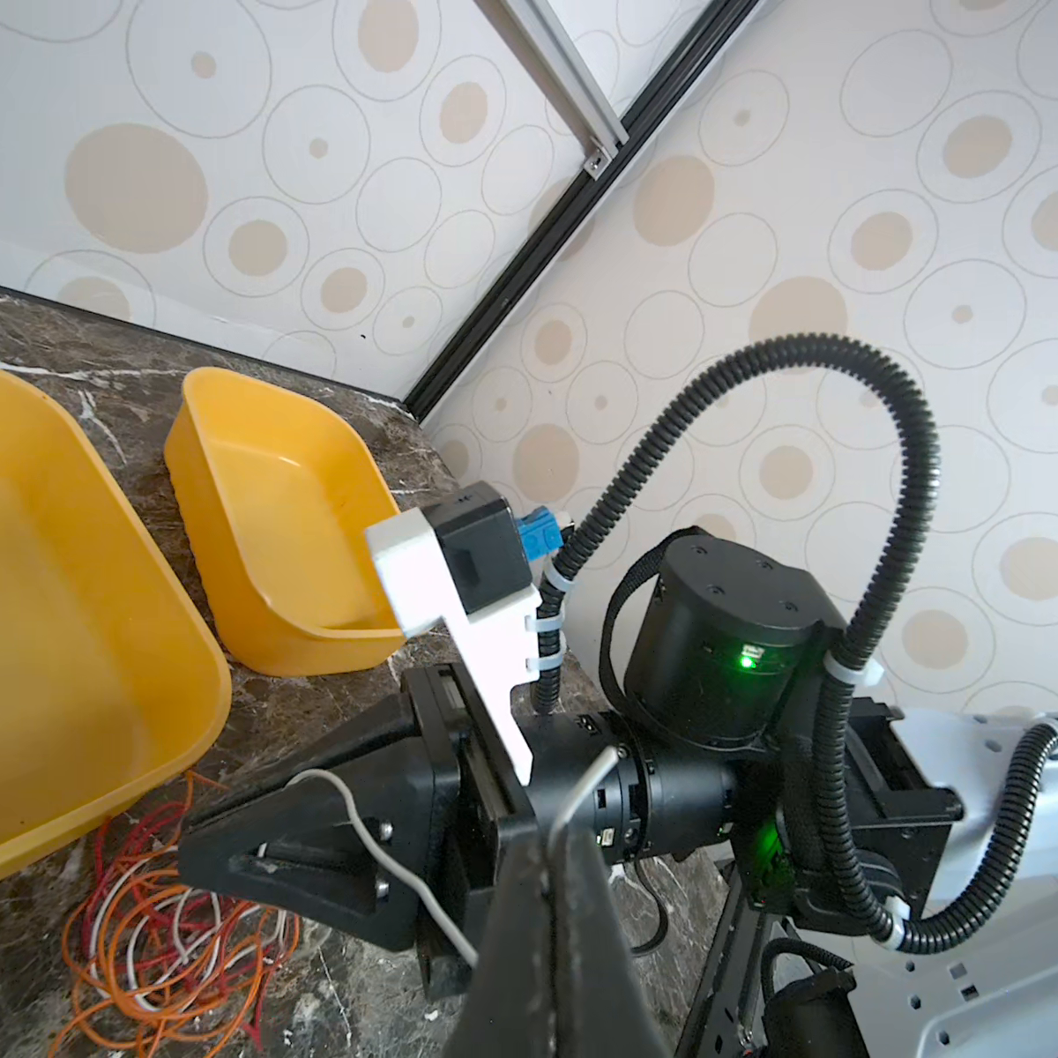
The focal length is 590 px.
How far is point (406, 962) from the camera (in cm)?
34.3
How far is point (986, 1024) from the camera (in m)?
0.311
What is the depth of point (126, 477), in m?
0.422
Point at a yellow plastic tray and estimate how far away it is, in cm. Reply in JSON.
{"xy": [282, 494], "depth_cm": 52.3}
